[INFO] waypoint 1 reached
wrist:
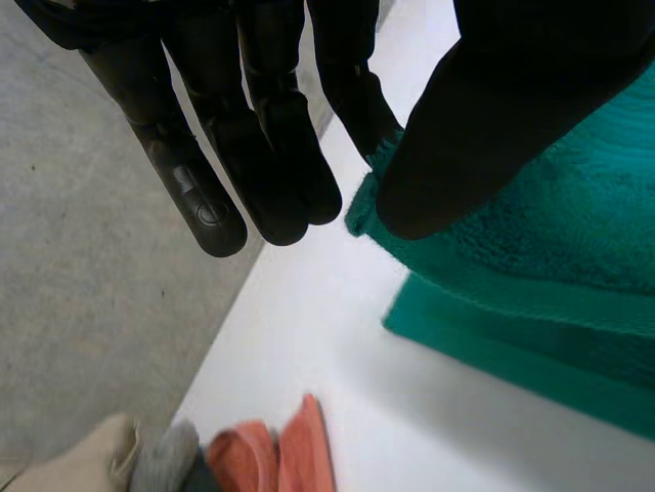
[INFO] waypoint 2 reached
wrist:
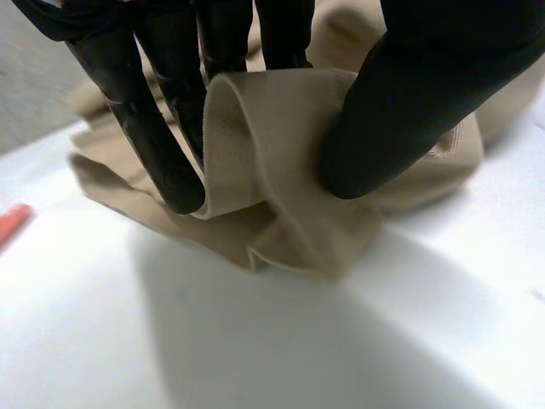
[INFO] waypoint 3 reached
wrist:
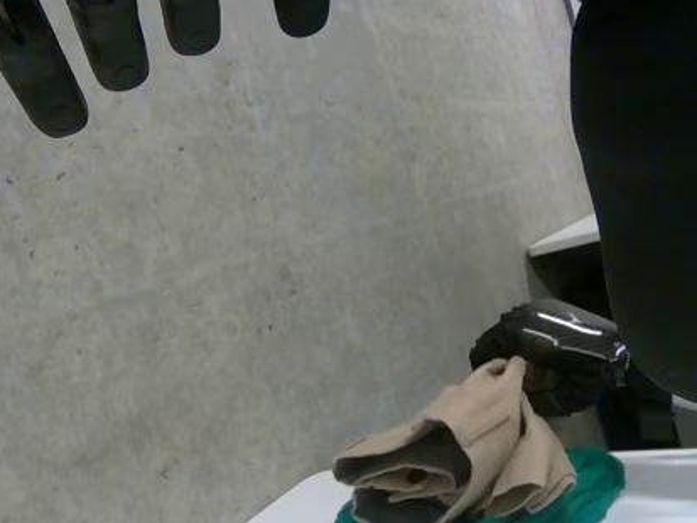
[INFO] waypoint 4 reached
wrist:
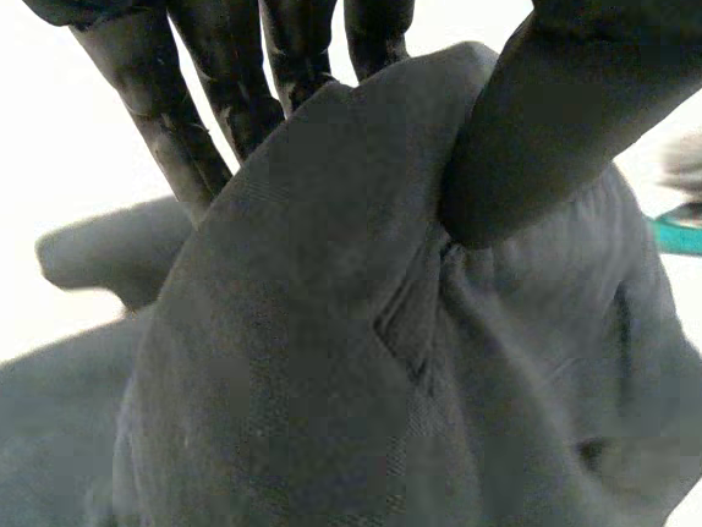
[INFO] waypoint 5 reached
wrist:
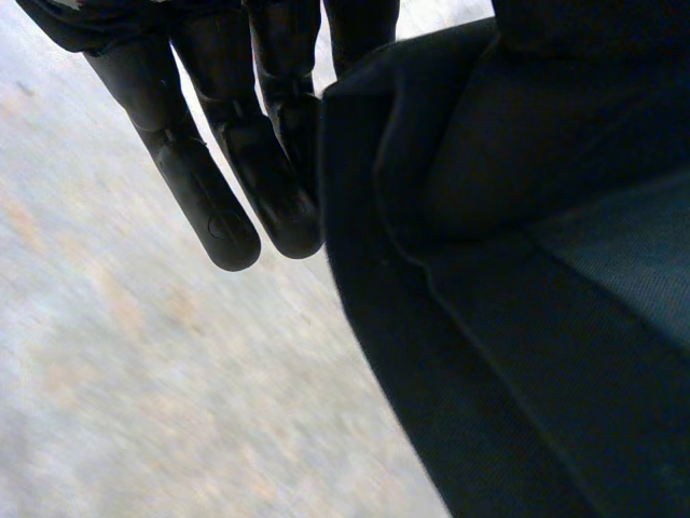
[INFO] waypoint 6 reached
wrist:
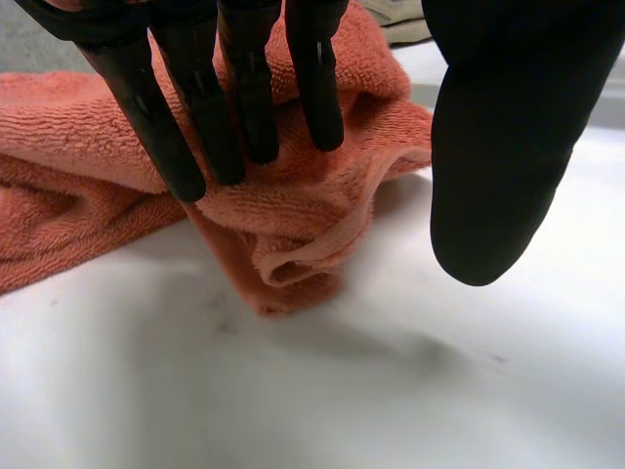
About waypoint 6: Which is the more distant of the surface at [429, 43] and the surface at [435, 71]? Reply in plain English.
The surface at [429, 43].
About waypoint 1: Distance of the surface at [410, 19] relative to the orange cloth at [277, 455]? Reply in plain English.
About 62.2 centimeters apart.
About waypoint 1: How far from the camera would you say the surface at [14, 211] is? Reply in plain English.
50.1 centimeters, roughly.
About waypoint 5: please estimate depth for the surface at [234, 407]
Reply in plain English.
The depth is 46.7 centimeters.
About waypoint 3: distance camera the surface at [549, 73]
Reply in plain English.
About 222.3 centimeters.
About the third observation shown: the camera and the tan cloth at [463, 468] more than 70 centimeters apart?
no
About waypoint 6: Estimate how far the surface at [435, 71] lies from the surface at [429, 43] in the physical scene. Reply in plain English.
They're about 17.6 centimeters apart.
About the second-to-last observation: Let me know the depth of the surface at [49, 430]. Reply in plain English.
Looks like 43.8 centimeters.
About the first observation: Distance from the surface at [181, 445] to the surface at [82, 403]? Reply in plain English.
Looks like 35.6 centimeters.
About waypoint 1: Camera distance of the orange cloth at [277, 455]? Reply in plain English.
That's 28.8 centimeters.
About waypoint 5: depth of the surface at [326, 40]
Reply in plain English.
It's about 58.7 centimeters away.
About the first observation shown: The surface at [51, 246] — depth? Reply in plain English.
51.9 centimeters from the camera.
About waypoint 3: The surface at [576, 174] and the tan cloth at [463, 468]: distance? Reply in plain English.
My estimate is 188.5 centimeters.
